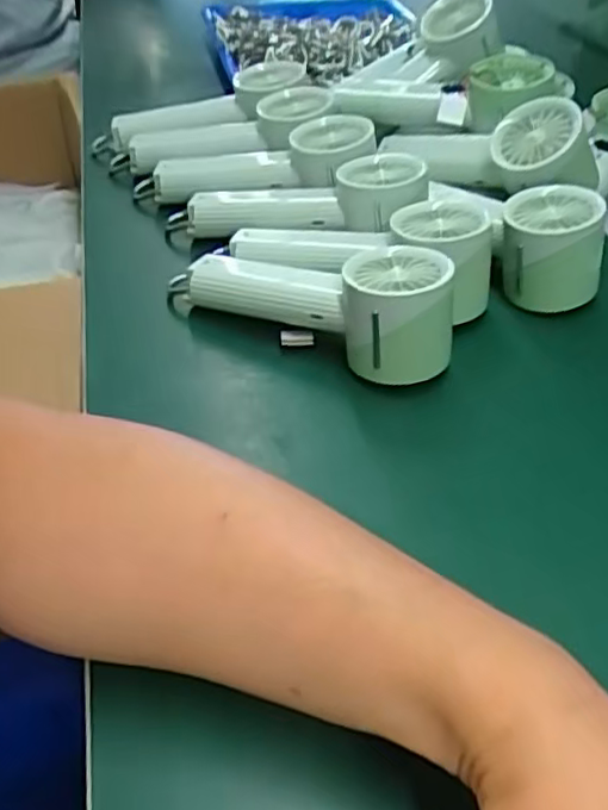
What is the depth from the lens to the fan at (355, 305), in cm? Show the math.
Edges: (172, 305), (453, 305)
Actual size across the line of sight ≈ 17.3 cm
Size in pixels = 453 - 172 = 281 px
Focal length ≈ 740 px
Depth = focal length · actual size / size in pixels = 740 · 17.3 / 281 = 45.6 cm
